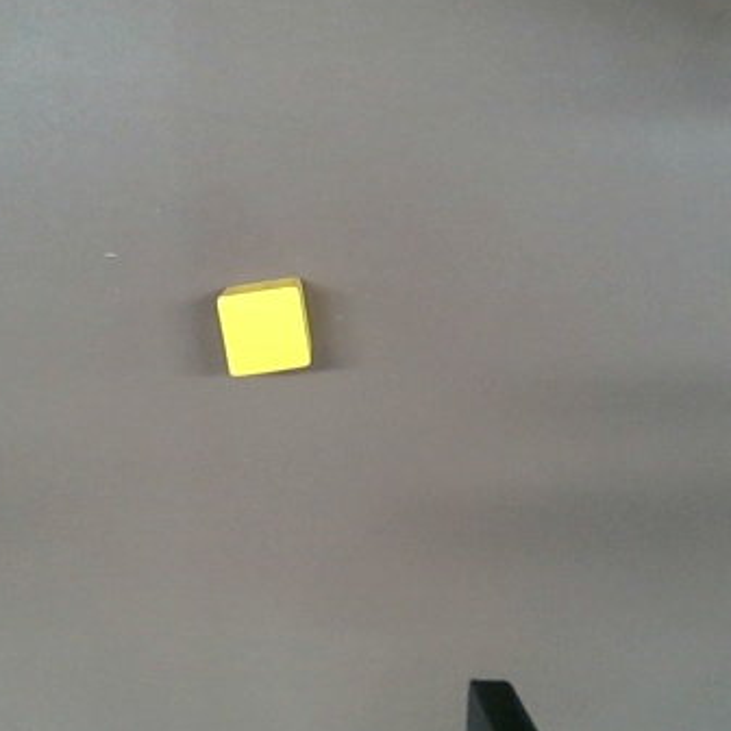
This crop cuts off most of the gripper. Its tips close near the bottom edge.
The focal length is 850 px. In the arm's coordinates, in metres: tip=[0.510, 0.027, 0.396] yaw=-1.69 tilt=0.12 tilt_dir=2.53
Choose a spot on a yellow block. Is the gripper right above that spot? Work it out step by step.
Yellow block: at (266, 336)
Spot straight below the gripper: (294, 362)
Offset right in the picture ≈ -0.016 m
Offset up in the picture ≈ 0.015 m
Picture right, in the arm's axes = (cos(yaw), sin(yaw)) = (cos(-1.69), sin(-1.69)) = (-0.119, -0.993)
Picture up, in the arm's axes = (-sin(yaw), cos(yaw)) = (0.993, -0.119)
Move = offset right × picture right + offset up × picture up = -0.016 × (-0.119, -0.993) + 0.015 × (0.993, -0.119) = (0.017, 0.014) m
Target = tip + move = (0.510, 0.027) + (0.017, 0.014) = (0.527, 0.041) m
Length of the move = √(0.017² + 0.014²) = 0.022 m
Lined up (within 0.02 m)? 0.022 ≥ 0.02, so no
